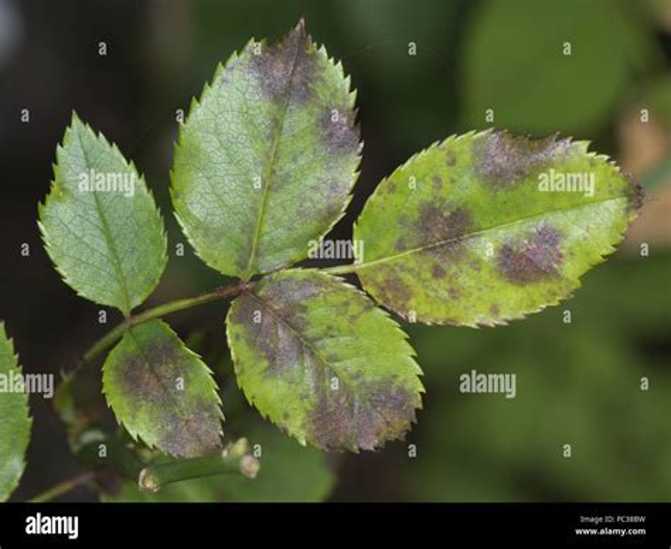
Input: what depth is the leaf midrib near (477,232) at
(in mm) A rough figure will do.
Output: 220mm
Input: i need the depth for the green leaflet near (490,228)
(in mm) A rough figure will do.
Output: 219mm
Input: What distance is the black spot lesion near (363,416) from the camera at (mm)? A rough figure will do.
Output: 218mm
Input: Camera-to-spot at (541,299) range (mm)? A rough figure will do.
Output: 219mm
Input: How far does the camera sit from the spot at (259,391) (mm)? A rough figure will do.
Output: 218mm
